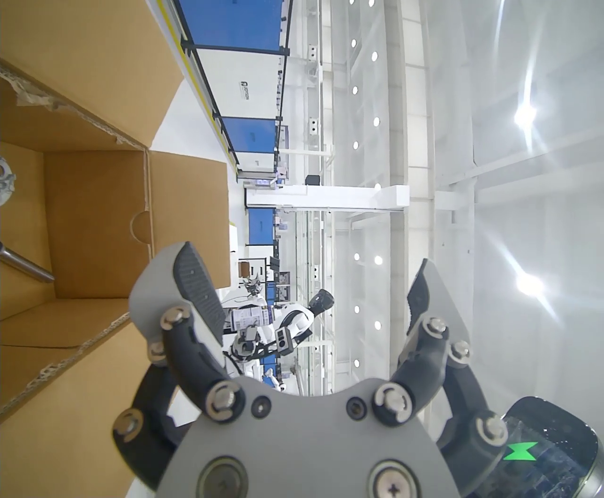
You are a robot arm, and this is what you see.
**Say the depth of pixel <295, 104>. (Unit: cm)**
approx. 581.2 cm

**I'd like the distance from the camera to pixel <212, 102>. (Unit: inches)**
approx. 132.2 in

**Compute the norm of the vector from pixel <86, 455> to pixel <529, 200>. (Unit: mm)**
approx. 4372 mm

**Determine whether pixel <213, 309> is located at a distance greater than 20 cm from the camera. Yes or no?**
no

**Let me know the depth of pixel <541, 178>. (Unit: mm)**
approx. 2777 mm

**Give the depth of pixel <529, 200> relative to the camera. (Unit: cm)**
approx. 295.9 cm

